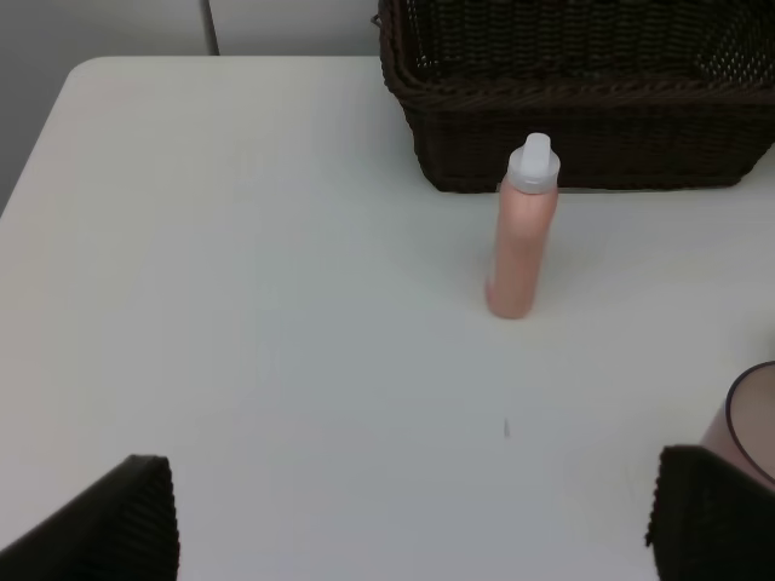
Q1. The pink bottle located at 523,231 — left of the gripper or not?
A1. No.

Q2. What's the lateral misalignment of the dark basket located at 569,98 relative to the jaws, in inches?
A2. Right by 4.3 inches.

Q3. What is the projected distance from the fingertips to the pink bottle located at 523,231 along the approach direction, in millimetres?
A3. 286 millimetres.

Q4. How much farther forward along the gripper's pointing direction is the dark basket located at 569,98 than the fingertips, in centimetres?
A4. 36.8 centimetres.

